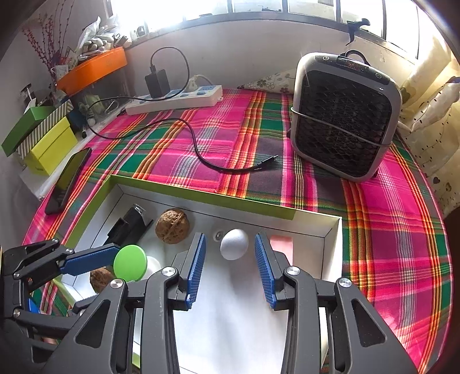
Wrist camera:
1. If the grey fan heater tows the white egg at pixel (235, 242) behind it, which way is the pair heading in the image, right or left?
right
2. Would the lens need a shorter focus distance for the grey fan heater than for the white power strip?
yes
3. If I want to set a napkin beside the grey fan heater on the side facing the white egg at pixel (235, 242), which side of the grey fan heater is that in the image, left or right?
left
4. Sorting items by how far they are from the camera, farthest first, does the white power strip come after the grey fan heater?
no
